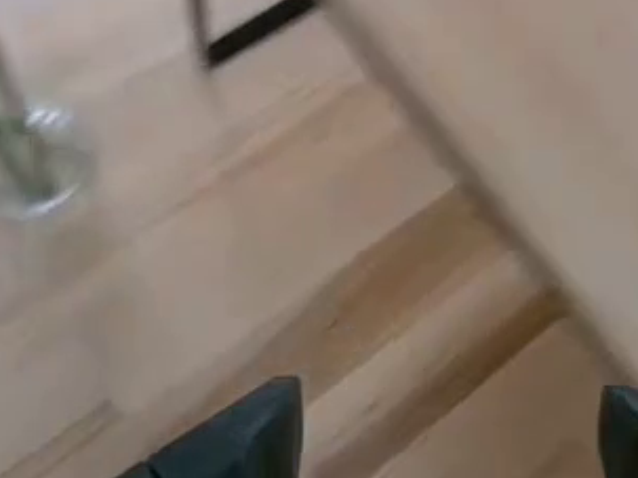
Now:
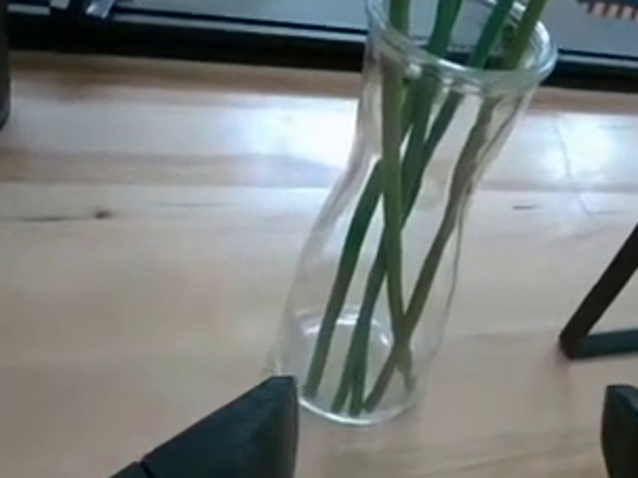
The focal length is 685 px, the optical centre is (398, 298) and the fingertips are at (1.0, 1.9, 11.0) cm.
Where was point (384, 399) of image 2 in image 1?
[61, 179]
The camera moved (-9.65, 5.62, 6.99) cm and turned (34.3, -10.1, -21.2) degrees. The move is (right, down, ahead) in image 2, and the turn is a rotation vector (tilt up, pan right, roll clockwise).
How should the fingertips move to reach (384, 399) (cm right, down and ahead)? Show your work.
In image 1: (61, 179)
Lens distortion: small
Corrected for the turn = (61, 179) rotated by (-34.3, 10.1, 21.2) degrees = (180, 500)
Disparity in x = 180 - 384 = -204 px
Pixels from centre = 180 - 398 = -218 px
Depth = (focal length * move right - pixels from centre * move ahead) / disparity = (685 * (-9.65) - (-218) * 6.99) / (-204) = (-6610.25 - (-1523.82)) / (-204) = -5086.43 / (-204) = 24.9 cm
Right of the camera = (x - centre x) * depth / focal length = (384 - 398) * 24.9 / 685 = -0.5 cm
Down from the camera = (y - centre y) * depth / focal length = (399 - 298) * 24.9 / 685 = 3.7 cm
From the fingertips = (right, down, depth) - fingertips = (-0.5, 3.7, 24.9) - (1.0, 1.9, 11.0) = (-1.5, 1.8, 13.9) cm
Between the fingers? no
